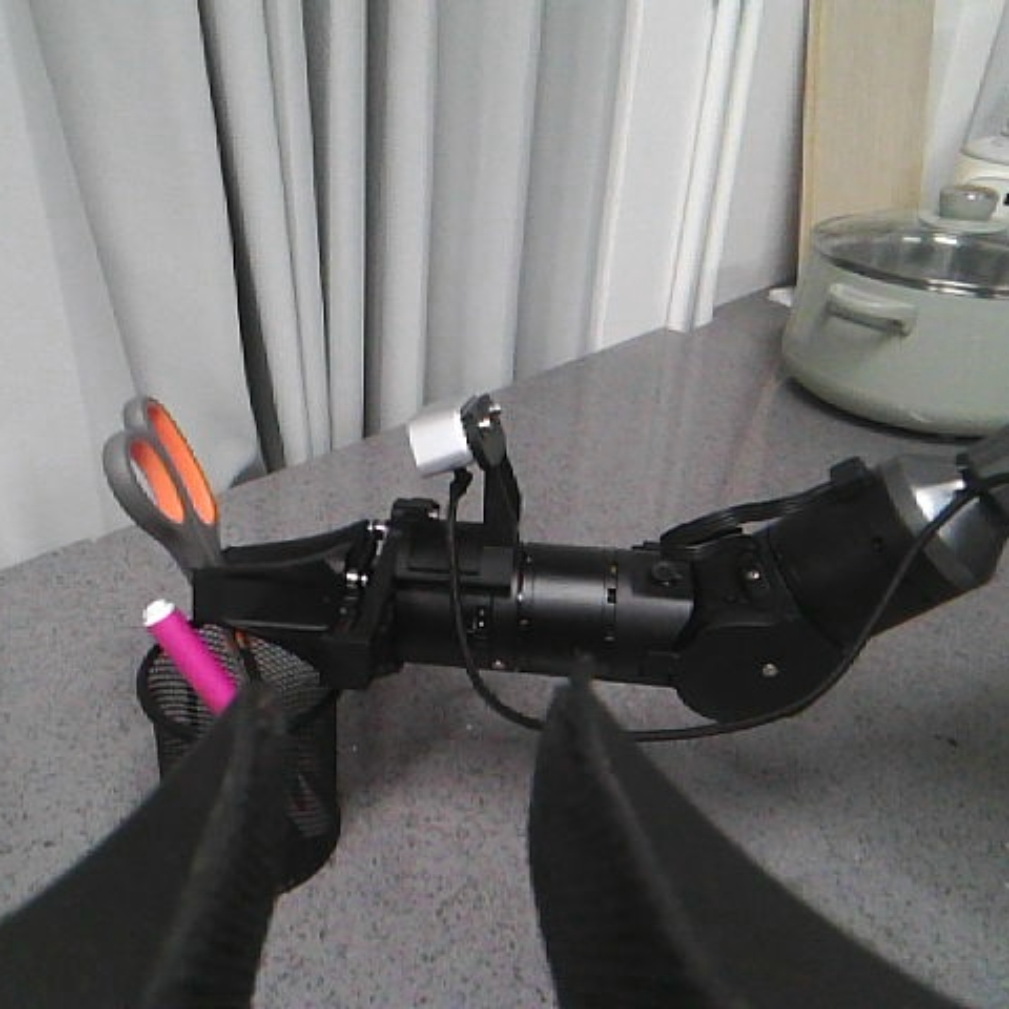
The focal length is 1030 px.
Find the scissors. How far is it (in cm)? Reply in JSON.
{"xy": [152, 467], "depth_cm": 41.1}
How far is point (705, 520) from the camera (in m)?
0.433
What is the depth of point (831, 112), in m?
1.131
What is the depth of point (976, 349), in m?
0.819
